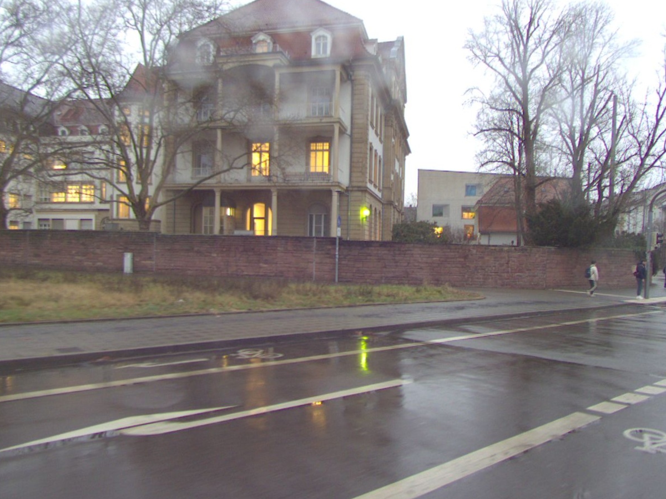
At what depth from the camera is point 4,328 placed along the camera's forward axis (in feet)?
30.9

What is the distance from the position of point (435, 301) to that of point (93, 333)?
1165 centimetres

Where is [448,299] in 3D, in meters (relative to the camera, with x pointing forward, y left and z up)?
(19.42, -4.00, -1.68)

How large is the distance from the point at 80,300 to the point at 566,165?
2758 centimetres

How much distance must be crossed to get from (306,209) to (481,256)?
16159 mm

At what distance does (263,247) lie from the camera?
29176mm

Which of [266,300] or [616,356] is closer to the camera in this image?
[616,356]

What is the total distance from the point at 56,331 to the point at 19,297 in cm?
326

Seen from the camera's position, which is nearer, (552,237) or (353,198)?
(552,237)

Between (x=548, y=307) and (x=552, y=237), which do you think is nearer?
(x=548, y=307)

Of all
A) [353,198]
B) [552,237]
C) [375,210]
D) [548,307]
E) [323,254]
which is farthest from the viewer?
[375,210]

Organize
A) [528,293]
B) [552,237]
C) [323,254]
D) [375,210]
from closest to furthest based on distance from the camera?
[528,293]
[323,254]
[552,237]
[375,210]

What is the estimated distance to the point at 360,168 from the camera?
41.2 meters

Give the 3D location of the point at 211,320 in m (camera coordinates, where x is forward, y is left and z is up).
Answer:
(11.88, 2.66, -1.49)

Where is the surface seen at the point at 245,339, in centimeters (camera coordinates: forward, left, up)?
(1006, 162, -159)

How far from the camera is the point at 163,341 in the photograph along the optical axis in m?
9.16

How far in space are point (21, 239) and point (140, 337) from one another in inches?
1127

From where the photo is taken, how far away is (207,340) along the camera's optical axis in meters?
9.51

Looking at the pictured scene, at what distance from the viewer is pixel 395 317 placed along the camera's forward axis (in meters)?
13.7

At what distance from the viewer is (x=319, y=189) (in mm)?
41749

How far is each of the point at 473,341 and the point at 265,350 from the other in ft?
13.8

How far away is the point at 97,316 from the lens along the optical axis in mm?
11048

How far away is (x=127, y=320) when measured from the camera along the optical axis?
1126 centimetres
